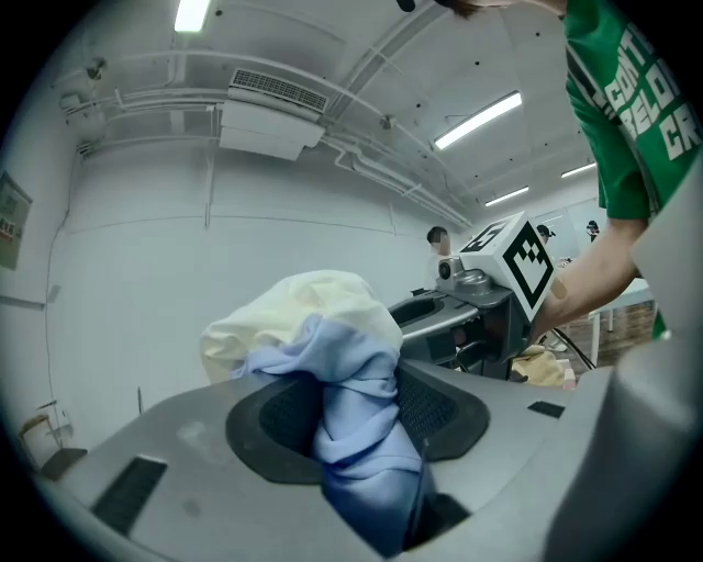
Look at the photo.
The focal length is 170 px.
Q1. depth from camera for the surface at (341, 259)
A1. 2.01 m

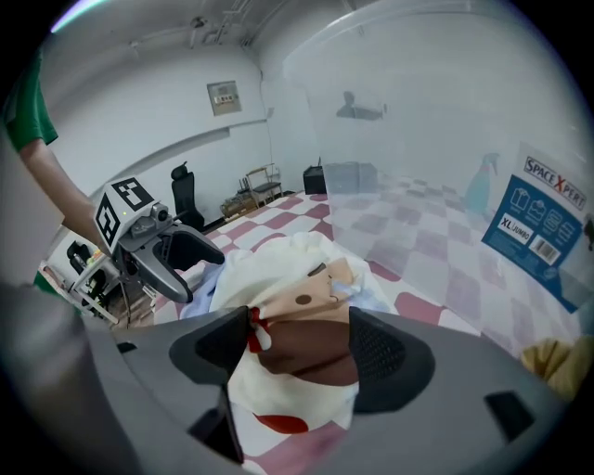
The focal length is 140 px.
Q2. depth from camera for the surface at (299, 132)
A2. 1.72 m

